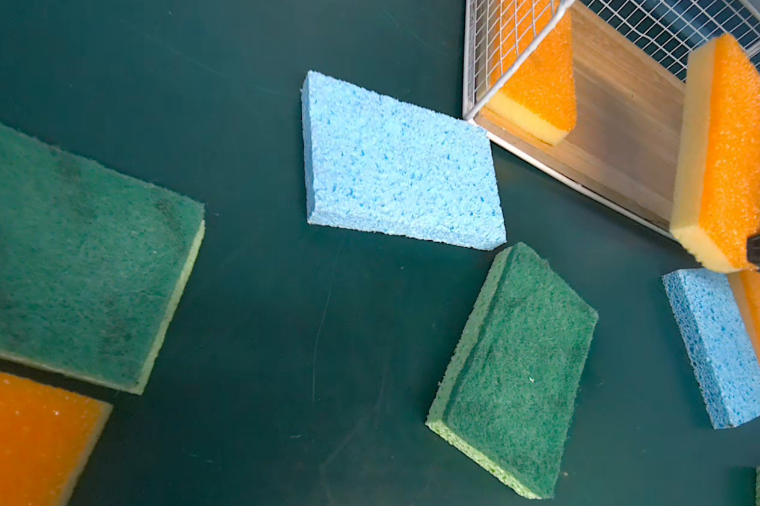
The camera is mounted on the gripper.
A gripper closing on the green sponge at (508, 391) needs an opening of about 2.8 in.
Measured along its longest side, the green sponge at (508, 391) is about 4.3 in.
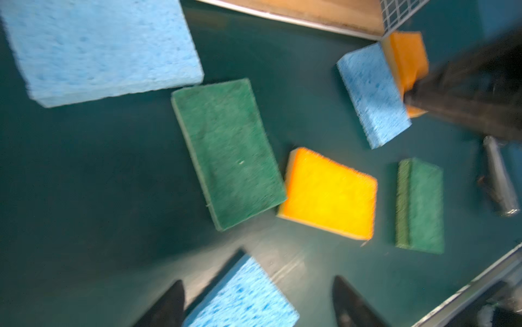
A gripper closing on the orange sponge at (330, 202) needs an opening of about 2.7 in.
